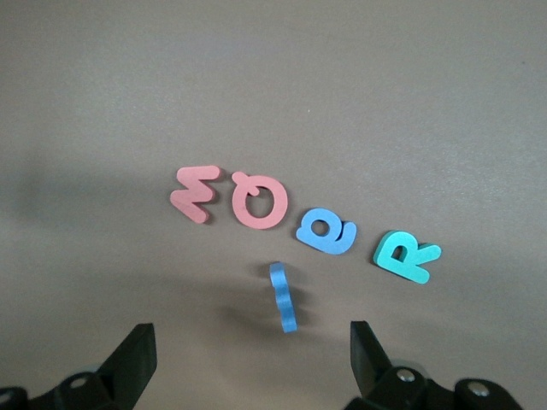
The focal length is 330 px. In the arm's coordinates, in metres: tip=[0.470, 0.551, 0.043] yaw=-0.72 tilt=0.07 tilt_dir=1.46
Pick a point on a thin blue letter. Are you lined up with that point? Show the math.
Thin blue letter: pixel (282, 295)
Going straight down, the gripper lands at: (260, 299)
Offset right in the image ≈ 0.015 m
Offset up in the image ≈ 0.009 m
Image right, in the arm's axes = (cos(yaw), sin(yaw)) = (cos(-0.72), sin(-0.72)) = (0.752, -0.659)
Image up, in the arm's axes = (-sin(yaw), cos(yaw)) = (0.659, 0.752)
Move = offset right · image right + offset up · image up = 0.015 · (0.752, -0.659) + 0.009 · (0.659, 0.752) = (0.017, -0.003) m
Target = tip + move = (0.470, 0.551) + (0.017, -0.003) = (0.487, 0.548) m
Distance to move = √(0.017² + (-0.003)²) = 0.017 m
Lined up (within 0.02 m)? 0.017 < 0.02, so yes
